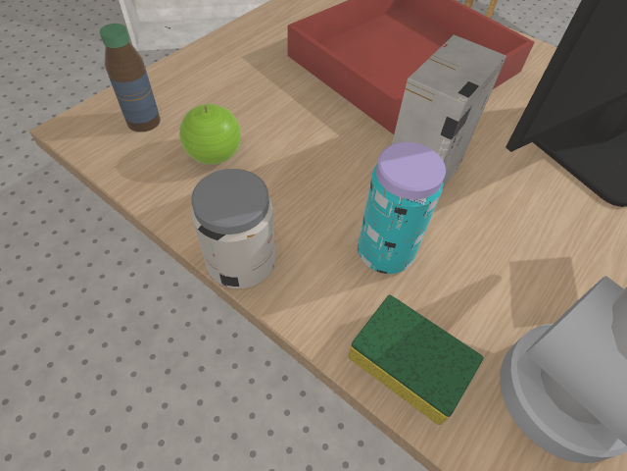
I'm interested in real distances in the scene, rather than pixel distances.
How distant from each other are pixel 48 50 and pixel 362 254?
191.7cm

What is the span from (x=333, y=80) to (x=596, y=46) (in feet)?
1.20

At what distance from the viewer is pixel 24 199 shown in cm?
137.9

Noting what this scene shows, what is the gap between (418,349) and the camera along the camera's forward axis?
0.41 meters

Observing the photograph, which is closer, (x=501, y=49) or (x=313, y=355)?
(x=313, y=355)

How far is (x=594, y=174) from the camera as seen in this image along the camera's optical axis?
58.8 centimetres

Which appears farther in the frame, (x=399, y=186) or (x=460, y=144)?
(x=460, y=144)

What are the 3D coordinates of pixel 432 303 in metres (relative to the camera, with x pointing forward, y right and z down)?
(0.480, 0.127, 0.073)

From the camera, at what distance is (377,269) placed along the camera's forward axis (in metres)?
0.49

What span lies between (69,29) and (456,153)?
79.22 inches

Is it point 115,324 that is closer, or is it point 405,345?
point 405,345

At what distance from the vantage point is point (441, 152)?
18.57 inches

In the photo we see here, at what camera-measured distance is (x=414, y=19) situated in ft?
2.66

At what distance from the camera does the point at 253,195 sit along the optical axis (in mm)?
411

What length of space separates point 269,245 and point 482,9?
220.3cm

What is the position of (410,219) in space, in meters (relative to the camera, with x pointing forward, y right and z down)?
(0.413, 0.090, -0.015)

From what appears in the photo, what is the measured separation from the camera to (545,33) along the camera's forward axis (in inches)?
80.79

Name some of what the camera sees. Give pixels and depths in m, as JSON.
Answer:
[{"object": "box", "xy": [448, 99], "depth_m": 0.425}, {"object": "bin", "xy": [392, 47], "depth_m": 0.754}, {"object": "jar", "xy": [234, 227], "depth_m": 0.393}]
